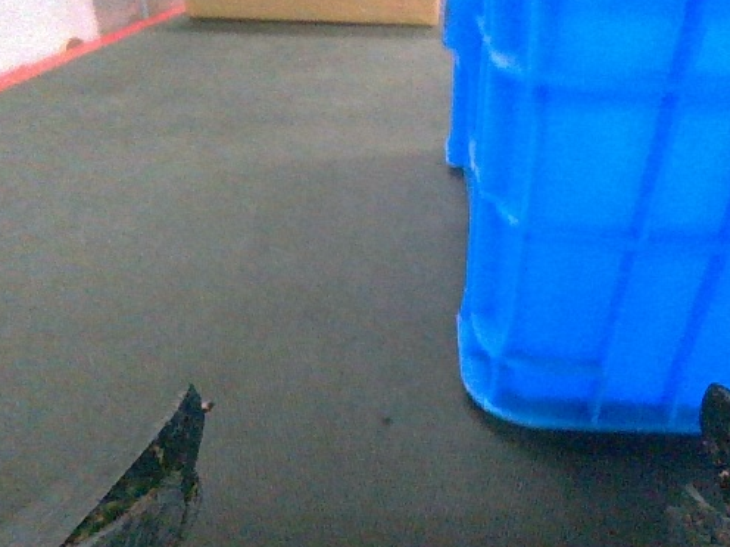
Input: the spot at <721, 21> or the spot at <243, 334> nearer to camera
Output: Going with the spot at <721, 21>.
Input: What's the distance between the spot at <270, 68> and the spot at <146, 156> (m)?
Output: Around 0.343 m.
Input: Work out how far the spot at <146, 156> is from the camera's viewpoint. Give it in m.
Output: Roughly 0.533 m from the viewpoint.
